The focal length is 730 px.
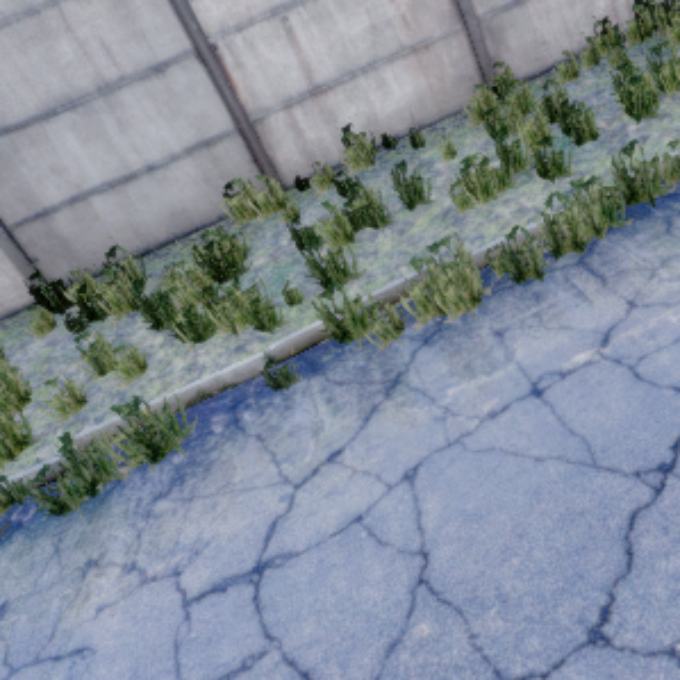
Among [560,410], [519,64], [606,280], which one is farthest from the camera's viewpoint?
[519,64]

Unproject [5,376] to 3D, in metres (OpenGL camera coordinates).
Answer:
(-2.77, -0.25, -6.87)

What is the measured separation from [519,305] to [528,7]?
5.05 m

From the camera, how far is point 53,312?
8.66 meters

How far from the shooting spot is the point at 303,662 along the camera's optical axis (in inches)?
138

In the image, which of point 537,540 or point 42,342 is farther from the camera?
point 42,342

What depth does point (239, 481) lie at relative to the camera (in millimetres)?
4753

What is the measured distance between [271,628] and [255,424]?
166 cm

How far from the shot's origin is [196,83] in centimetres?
814

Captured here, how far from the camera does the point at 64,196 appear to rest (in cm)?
861

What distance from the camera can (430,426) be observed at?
14.2 feet

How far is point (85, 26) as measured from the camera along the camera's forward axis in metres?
7.74

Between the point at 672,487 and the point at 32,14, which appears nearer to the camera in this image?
the point at 672,487

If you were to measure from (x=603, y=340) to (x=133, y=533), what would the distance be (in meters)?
3.06

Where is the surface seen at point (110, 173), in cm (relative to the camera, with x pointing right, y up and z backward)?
(-250, 192, -853)

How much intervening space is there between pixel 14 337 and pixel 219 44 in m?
3.86

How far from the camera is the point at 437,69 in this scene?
8.33 meters

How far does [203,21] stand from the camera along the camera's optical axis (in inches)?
308

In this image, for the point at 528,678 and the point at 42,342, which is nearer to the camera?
the point at 528,678

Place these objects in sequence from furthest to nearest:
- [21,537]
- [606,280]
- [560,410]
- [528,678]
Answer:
[21,537], [606,280], [560,410], [528,678]

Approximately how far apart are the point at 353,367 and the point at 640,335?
6.52ft

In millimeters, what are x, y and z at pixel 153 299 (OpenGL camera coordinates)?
(-1643, 425, -7045)

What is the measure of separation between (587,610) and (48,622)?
301 centimetres
